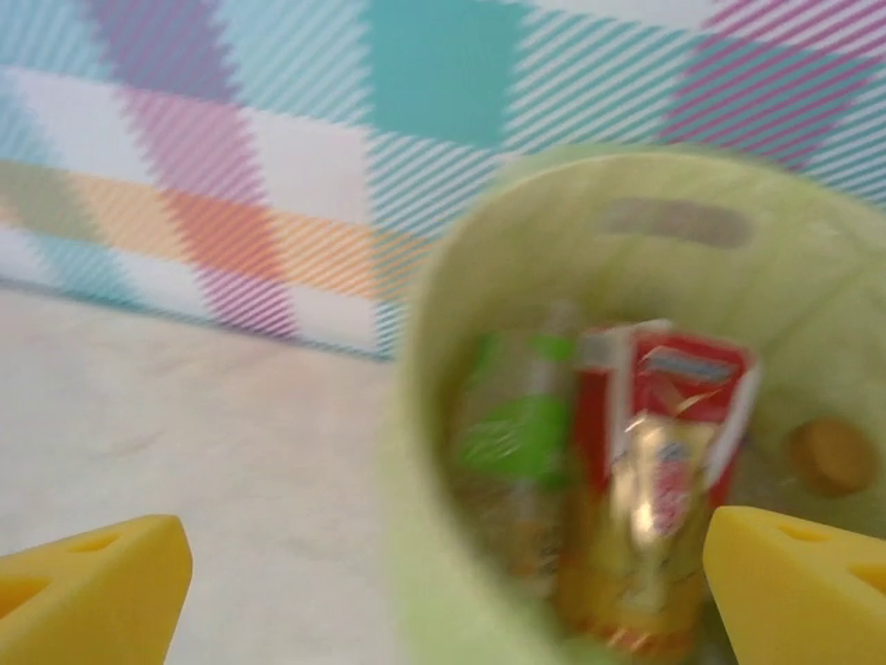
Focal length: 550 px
- Would moving the gripper 5.5 inches in its pointing direction leave it still before the bin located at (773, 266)? Return a boolean.
- true
- Horizontally speaking, is the bin right of the tool tip? Return a boolean.
- true
